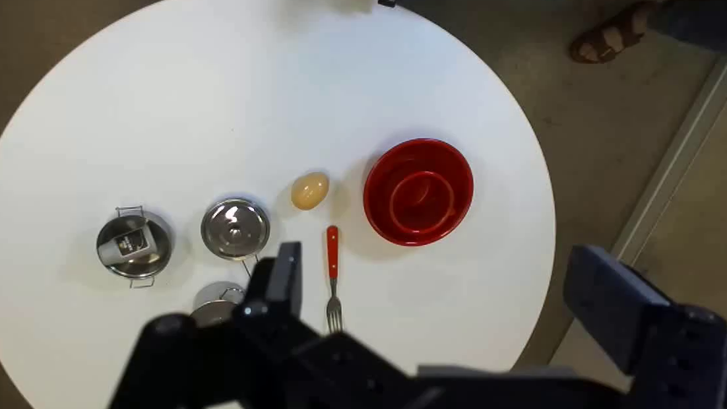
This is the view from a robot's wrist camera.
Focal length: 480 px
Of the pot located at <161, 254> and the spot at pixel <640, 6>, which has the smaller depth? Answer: That would be the pot located at <161, 254>.
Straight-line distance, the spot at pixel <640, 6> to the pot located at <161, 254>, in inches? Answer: Straight line: 56.0 in.
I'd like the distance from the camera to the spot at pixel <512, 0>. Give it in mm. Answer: Looks like 1459 mm.
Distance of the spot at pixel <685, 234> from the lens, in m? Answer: I'd estimate 1.640 m.
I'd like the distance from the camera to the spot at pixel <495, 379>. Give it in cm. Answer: Roughly 9.8 cm from the viewpoint.
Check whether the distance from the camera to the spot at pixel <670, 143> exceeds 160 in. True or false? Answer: false
